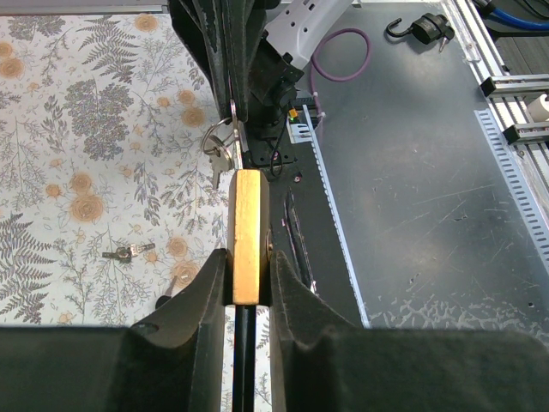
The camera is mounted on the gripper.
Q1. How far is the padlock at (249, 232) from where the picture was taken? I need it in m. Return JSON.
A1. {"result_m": 0.120}

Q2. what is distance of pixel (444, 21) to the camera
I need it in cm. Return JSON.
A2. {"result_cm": 77.7}

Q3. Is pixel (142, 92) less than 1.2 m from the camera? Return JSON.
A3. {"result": true}

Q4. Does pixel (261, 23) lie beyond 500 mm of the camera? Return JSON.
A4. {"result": false}

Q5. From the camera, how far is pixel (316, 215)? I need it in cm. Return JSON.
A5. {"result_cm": 57.9}

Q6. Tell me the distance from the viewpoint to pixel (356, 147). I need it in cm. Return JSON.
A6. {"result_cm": 64.4}

